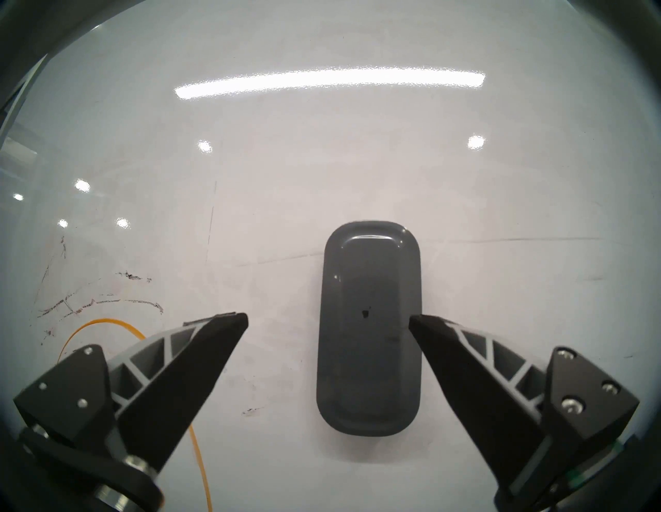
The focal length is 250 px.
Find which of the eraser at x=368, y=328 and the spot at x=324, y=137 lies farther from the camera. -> The spot at x=324, y=137.
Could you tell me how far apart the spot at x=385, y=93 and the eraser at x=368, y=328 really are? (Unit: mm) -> 194 millimeters.
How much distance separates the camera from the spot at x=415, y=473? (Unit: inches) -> 5.4 inches.
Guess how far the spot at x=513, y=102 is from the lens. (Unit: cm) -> 19.0 centimeters.
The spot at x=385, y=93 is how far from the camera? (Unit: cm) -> 20.6 centimeters.
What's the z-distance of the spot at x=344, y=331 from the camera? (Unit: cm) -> 14.2 centimeters.
